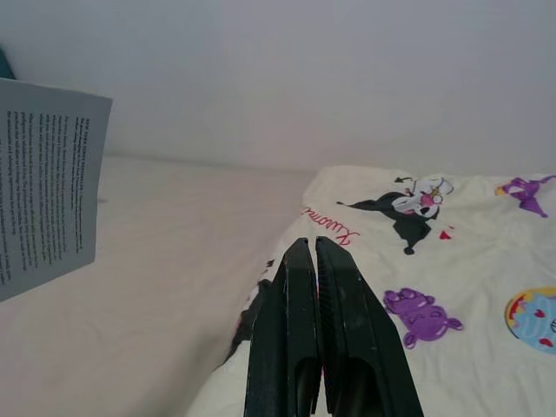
depth reading for the book at (x=43, y=183): 223mm
camera proximity the spot at (x=38, y=205) vs the spot at (x=230, y=29): The spot at (x=38, y=205)
estimated depth of the spot at (x=68, y=200): 246mm
